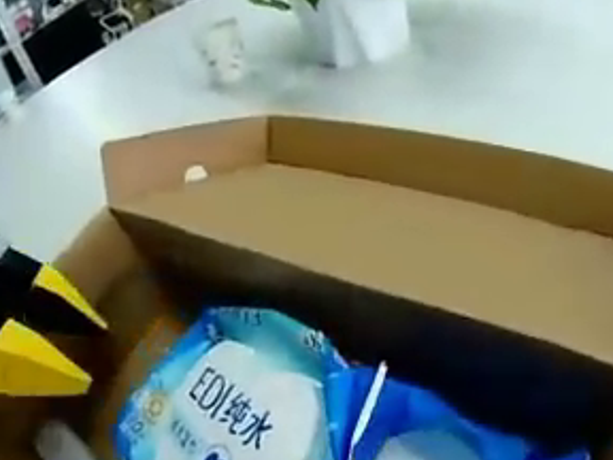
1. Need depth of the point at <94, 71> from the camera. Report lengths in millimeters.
About 1077 mm.
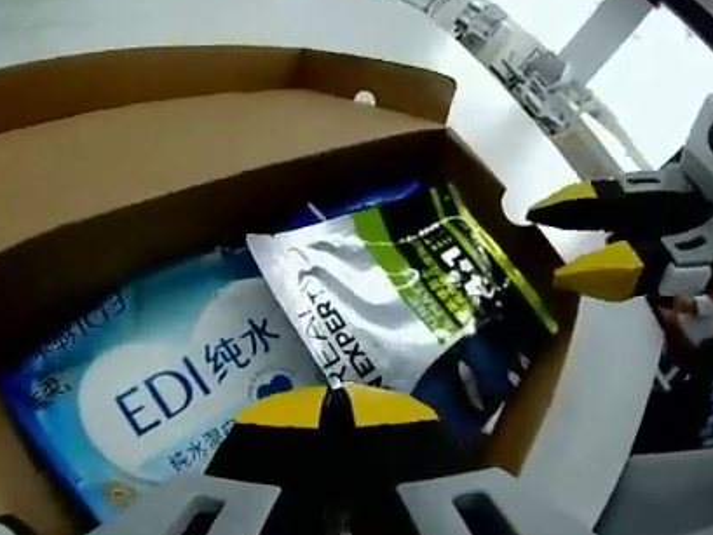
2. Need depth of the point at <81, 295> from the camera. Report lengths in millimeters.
About 109 mm.
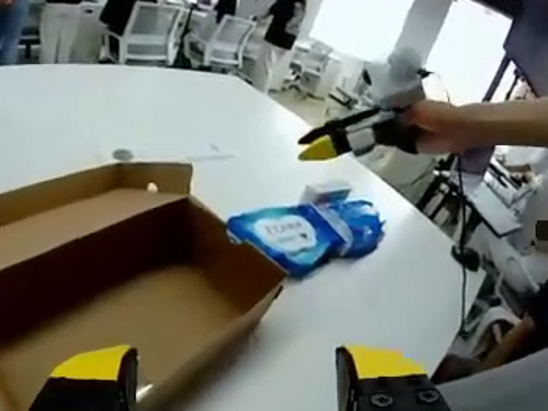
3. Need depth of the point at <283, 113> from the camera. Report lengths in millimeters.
About 1100 mm.
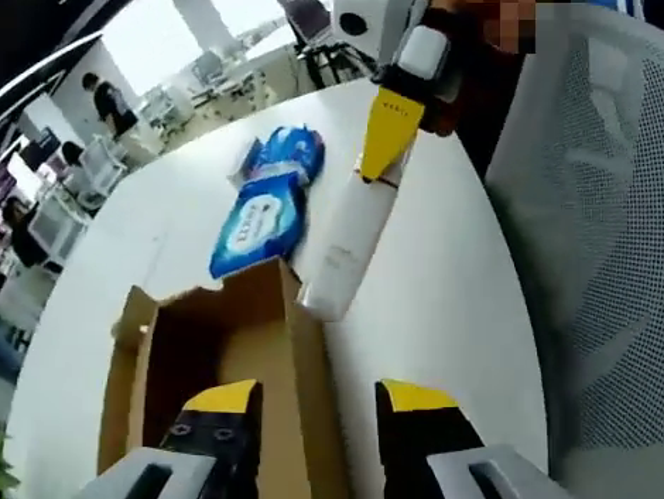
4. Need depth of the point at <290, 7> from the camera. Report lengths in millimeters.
About 679 mm.
